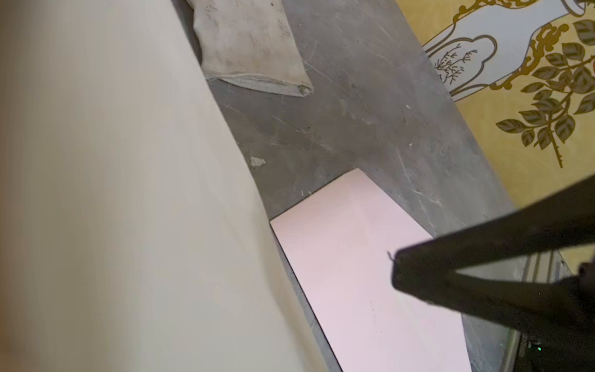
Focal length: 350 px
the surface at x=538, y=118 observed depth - 26 inches
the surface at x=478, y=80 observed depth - 27 inches
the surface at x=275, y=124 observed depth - 12 inches
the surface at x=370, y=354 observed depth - 11 inches
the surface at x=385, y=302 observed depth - 13 inches
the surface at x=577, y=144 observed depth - 25 inches
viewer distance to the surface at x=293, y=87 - 13 inches
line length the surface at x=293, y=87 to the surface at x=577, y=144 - 22 inches
